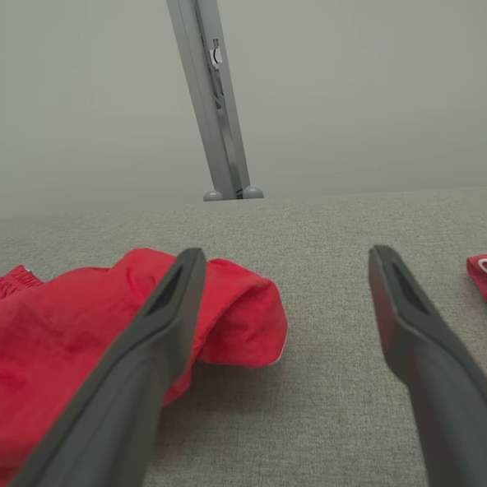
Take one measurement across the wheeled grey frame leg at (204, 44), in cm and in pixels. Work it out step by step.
Actual size ≈ 7.4 cm
Edges: (178, 50), (223, 41)
Size in the image = √((223 - 178)² + (50 - 41)²) = 46 px
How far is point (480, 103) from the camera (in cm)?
62.2
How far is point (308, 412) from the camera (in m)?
0.220
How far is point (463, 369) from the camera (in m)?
0.070
